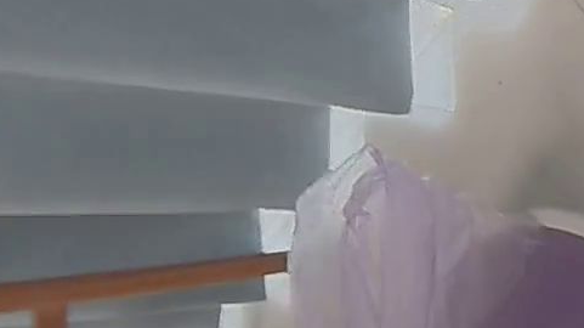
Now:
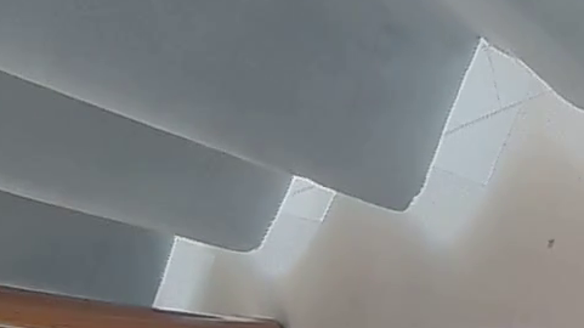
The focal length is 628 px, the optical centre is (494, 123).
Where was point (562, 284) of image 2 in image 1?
[515, 99]
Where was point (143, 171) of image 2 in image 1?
[240, 160]
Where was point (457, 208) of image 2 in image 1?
[444, 96]
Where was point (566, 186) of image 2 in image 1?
[493, 47]
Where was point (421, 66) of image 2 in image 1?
[384, 15]
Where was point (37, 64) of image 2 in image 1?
[192, 70]
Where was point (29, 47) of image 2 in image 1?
[187, 61]
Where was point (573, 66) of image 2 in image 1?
out of view
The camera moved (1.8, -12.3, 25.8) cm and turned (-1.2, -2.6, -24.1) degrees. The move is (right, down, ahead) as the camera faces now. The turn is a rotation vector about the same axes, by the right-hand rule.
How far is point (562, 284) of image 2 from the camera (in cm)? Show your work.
Same point in image 1: (515, 99)
Lens distortion: small
Corrected for the turn = (515, 99) rotated by (1.2, 2.6, 24.1) degrees = (554, 103)
Shift in y = 103 - 284 = -181 px
Pixels from centre = 103 - 123 = -20 px
Depth = (focal length * move down - pixels from centre * move ahead) / shift = (628 * (-12.3) - (-20) * 25.8) / (-181) = (-7724.4 - (-516)) / (-181) = -7208.4 / (-181) = 39.8 cm
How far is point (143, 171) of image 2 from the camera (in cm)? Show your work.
Same point in image 1: (240, 160)
Lens distortion: too large to triangulate
Depth by eye ≈ 43.8 cm
